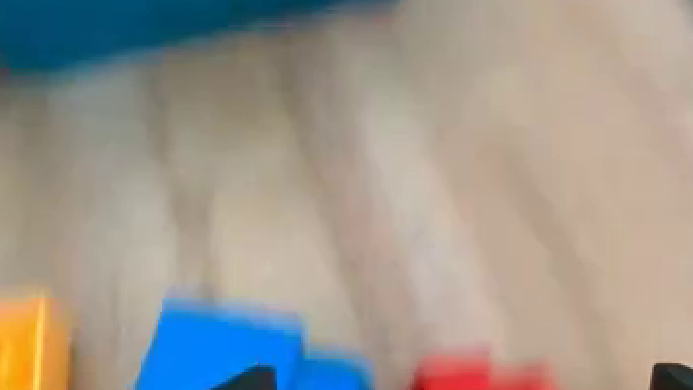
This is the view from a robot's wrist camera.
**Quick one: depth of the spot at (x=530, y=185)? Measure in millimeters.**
237 millimeters or so.

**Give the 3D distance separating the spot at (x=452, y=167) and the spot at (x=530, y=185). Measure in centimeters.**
Roughly 2.9 centimeters in a straight line.

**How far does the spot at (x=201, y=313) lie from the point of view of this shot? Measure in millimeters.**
Its depth is about 178 millimeters.

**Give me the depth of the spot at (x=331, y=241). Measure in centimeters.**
It's roughly 22.5 centimeters from the lens.

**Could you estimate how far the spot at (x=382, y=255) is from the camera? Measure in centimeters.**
Looks like 22.2 centimeters.

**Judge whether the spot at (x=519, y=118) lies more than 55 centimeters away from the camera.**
No

